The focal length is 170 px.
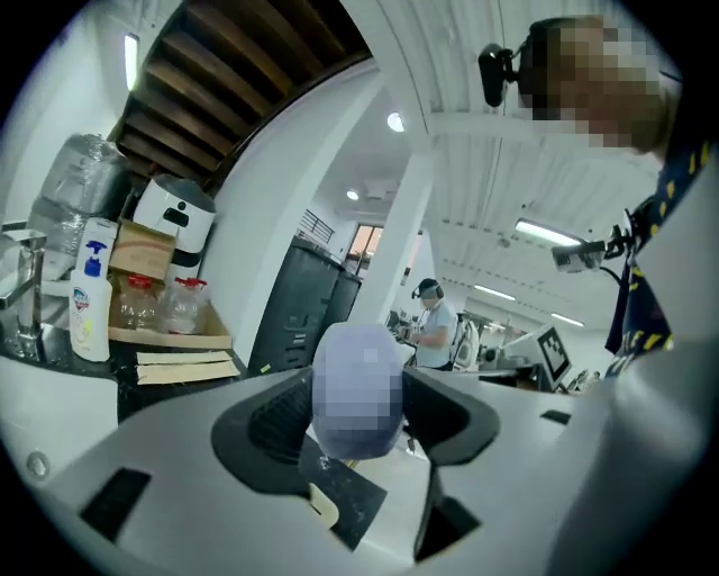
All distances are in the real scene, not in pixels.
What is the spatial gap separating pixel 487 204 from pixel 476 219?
440 mm

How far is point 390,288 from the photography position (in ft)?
4.163

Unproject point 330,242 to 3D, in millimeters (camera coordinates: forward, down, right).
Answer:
(7552, -2039, -1337)

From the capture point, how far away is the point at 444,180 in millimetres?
1882

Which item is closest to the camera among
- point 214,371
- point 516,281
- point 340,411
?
point 340,411

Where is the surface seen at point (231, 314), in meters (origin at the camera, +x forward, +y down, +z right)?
(0.655, 0.124, -0.578)

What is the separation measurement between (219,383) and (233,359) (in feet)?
0.352

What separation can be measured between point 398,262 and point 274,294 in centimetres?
89.9

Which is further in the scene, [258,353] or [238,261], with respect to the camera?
[258,353]

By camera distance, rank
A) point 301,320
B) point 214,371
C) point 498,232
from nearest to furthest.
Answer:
point 214,371, point 301,320, point 498,232

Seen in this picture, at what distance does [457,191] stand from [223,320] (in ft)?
9.141

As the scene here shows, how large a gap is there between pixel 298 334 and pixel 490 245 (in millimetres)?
3344

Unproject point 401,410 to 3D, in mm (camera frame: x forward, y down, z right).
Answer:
(79, 67, 23)

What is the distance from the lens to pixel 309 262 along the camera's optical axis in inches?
40.45

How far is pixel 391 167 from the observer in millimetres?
3655

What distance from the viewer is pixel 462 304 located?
4839 millimetres

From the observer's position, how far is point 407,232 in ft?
4.292

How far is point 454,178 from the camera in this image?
1767 millimetres

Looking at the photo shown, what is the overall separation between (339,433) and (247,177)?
62.98 inches

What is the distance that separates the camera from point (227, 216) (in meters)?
1.010

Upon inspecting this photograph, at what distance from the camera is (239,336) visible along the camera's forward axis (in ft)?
1.993

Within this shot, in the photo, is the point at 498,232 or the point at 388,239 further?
the point at 498,232

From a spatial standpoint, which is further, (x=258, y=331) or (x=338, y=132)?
(x=258, y=331)
